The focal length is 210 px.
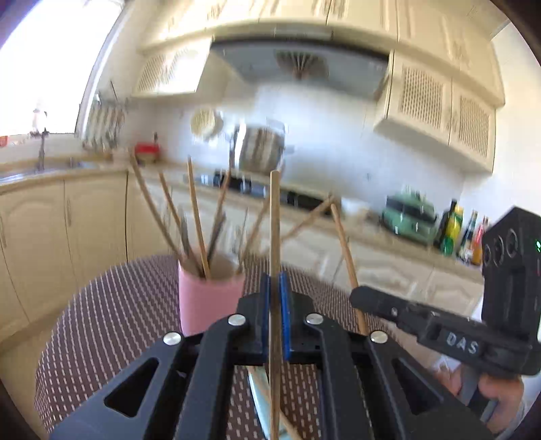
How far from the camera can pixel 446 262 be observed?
659 mm

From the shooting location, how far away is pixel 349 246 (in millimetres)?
735

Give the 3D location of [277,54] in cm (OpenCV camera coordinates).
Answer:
(2.8, -92.8, 84.1)

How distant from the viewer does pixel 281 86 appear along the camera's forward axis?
1.20 meters

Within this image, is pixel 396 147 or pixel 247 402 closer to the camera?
pixel 247 402

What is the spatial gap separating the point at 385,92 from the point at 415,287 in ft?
3.09

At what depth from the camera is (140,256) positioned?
3.595 feet

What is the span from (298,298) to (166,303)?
0.28m

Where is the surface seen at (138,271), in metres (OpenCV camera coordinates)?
(-0.260, 0.089, 0.337)

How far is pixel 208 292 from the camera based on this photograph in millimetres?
198

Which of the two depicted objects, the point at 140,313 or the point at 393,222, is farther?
the point at 393,222

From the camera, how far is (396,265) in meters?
0.69

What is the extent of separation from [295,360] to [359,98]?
4.748ft

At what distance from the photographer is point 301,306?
0.09m

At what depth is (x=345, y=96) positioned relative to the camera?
1099 millimetres

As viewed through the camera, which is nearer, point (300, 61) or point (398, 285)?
point (398, 285)

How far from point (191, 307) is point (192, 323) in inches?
1.01

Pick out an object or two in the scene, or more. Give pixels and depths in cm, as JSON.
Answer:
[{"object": "bench", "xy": [112, 305], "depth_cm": 23.3}]
